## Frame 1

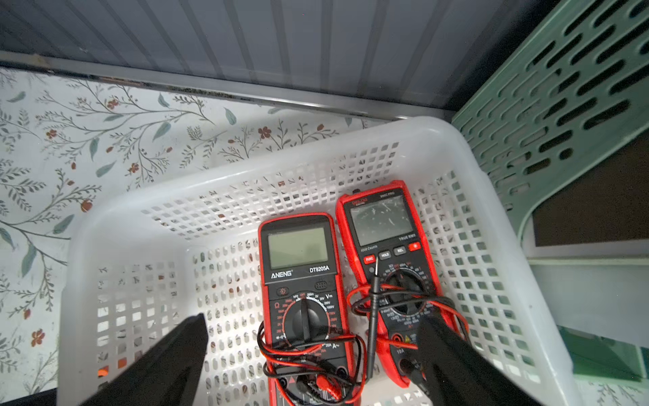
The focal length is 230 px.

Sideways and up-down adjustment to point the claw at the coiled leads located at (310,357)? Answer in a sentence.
In the wrist camera view, aligning the jaws with the coiled leads located at (310,357) takes a move of 0.6 cm left and 13.5 cm down.
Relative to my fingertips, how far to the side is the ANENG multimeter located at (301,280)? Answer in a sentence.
I need to move sideways to line up with the ANENG multimeter located at (301,280), and the move is 1.6 cm left.
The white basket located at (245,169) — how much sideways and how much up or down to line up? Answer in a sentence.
The alignment correction needed for the white basket located at (245,169) in the gripper's frame is 6.3 cm left and 2.1 cm up.
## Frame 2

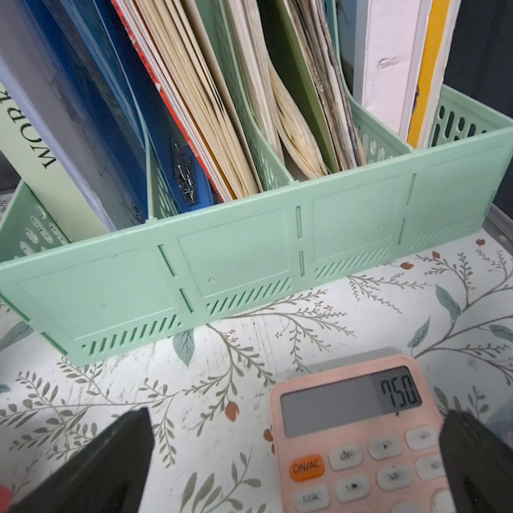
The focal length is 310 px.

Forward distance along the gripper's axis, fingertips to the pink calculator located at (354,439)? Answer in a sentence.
The axial distance from the jaws to the pink calculator located at (354,439) is 4.4 cm.
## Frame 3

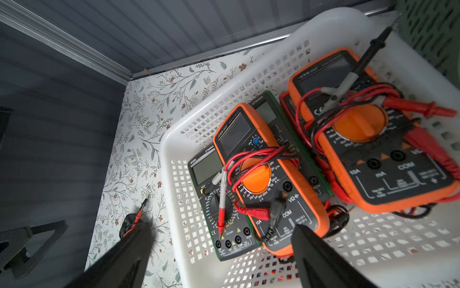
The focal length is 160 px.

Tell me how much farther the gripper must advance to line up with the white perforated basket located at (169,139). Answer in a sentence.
Looking down the gripper's axis, the fingertips are behind the white perforated basket located at (169,139) by 22.3 cm.
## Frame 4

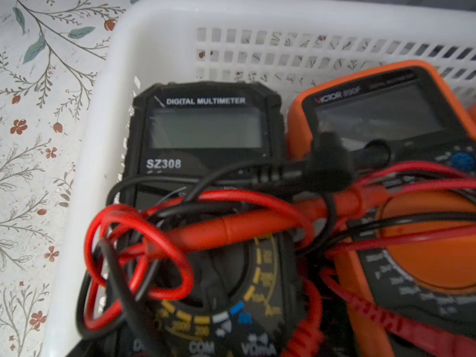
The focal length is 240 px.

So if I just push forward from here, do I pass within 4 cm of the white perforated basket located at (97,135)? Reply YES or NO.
NO.
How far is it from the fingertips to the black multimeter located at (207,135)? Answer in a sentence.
The gap from the gripper tips to the black multimeter located at (207,135) is around 8.1 cm.
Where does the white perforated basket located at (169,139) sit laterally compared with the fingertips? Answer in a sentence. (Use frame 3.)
Compared with the fingertips, the white perforated basket located at (169,139) sits off to the side by 10.8 cm left.
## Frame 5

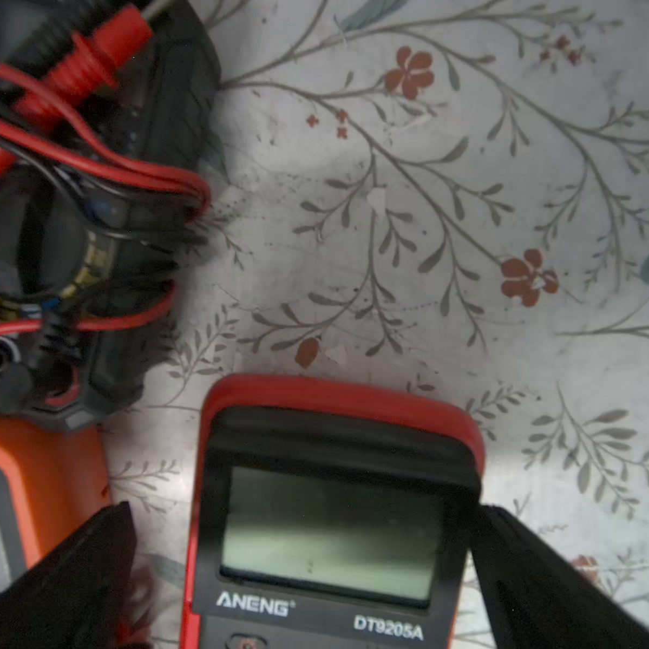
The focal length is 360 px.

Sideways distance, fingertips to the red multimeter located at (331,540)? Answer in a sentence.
The TCP must translate sideways to align with the red multimeter located at (331,540), by 0.6 cm right.
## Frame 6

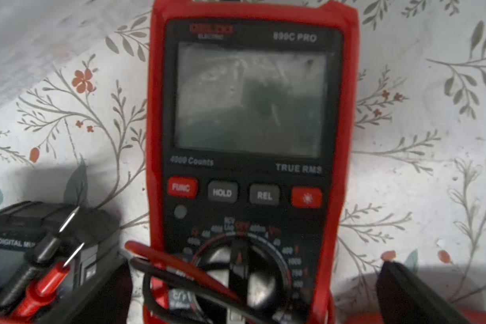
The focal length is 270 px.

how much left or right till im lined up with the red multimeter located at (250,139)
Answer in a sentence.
Relative to the jaws, the side-to-side position of the red multimeter located at (250,139) is 0.3 cm left.
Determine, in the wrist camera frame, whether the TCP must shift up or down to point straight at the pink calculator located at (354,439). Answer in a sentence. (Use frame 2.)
For pointing at the pink calculator located at (354,439), the required shift in the wrist image is down.
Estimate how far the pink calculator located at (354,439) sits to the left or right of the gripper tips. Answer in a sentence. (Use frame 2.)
Compared with the fingertips, the pink calculator located at (354,439) sits off to the side by 2.8 cm right.
